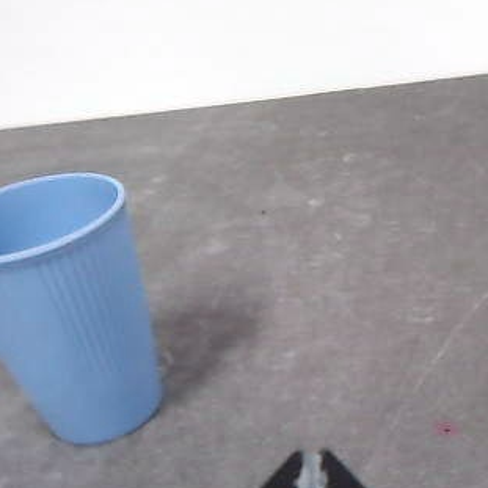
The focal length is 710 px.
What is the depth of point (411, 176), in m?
0.533
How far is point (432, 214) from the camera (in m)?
0.475
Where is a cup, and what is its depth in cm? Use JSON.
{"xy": [36, 254], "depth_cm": 26.6}
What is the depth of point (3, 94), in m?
0.801
